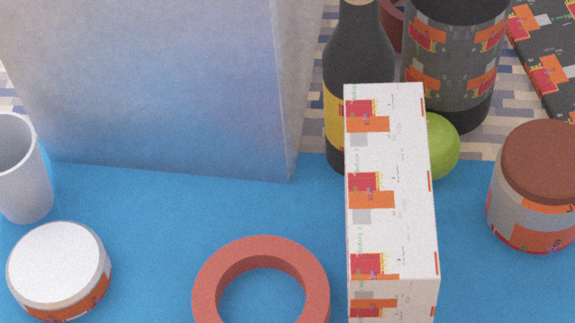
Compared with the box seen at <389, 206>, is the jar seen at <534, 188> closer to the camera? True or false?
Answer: false
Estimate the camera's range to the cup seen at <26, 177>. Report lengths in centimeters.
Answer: 77.4 cm
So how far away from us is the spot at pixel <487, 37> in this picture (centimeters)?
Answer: 75.2 cm
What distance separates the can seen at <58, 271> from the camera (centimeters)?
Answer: 76.6 cm
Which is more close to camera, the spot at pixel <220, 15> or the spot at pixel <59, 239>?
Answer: the spot at pixel <220, 15>
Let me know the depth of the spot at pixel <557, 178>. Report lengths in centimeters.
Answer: 71.8 cm
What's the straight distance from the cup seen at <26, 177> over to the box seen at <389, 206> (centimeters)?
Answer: 33.3 cm
